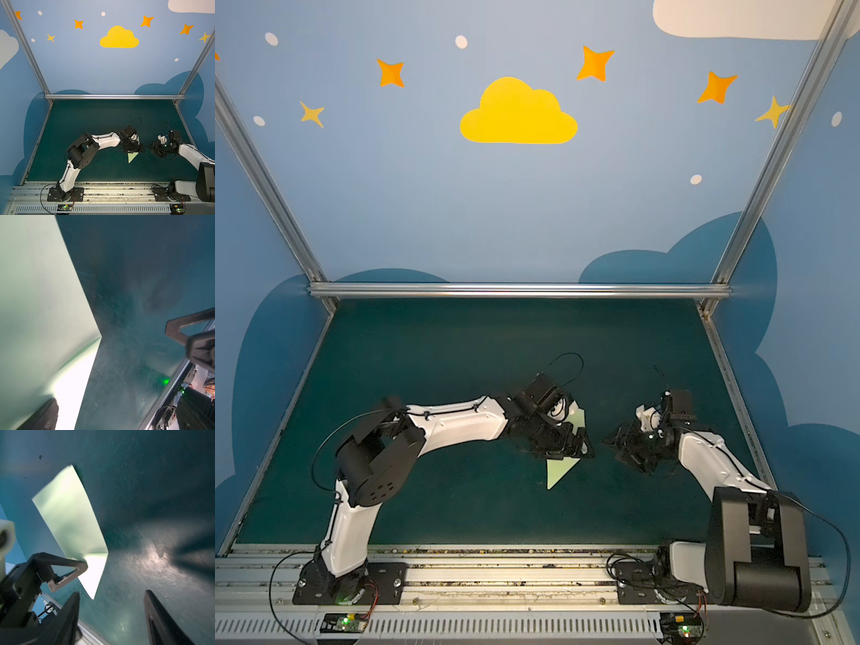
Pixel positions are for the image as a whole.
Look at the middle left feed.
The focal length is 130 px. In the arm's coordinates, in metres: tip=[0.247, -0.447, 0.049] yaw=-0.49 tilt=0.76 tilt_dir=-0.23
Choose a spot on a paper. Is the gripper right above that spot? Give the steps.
Paper: at (6, 303)
Spot straight below the gripper: (90, 373)
Offset right in the picture ≈ -0.048 m
Offset up in the picture ≈ 0.066 m
Picture right, in the arm's axes = (cos(yaw), sin(yaw)) = (cos(-0.49), sin(-0.49)) = (0.882, -0.471)
Picture up, in the arm's axes = (-sin(yaw), cos(yaw)) = (0.471, 0.882)
Move = offset right * picture right + offset up * picture up = -0.048 * (0.882, -0.471) + 0.066 * (0.471, 0.882) = (-0.011, 0.081) m
Target = tip + move = (0.247, -0.447) + (-0.011, 0.081) = (0.236, -0.366) m
Distance to move = sqrt((-0.011)^2 + 0.081^2) = 0.082 m
Lined up (within 0.02 m)? 0.082 >= 0.02, so no
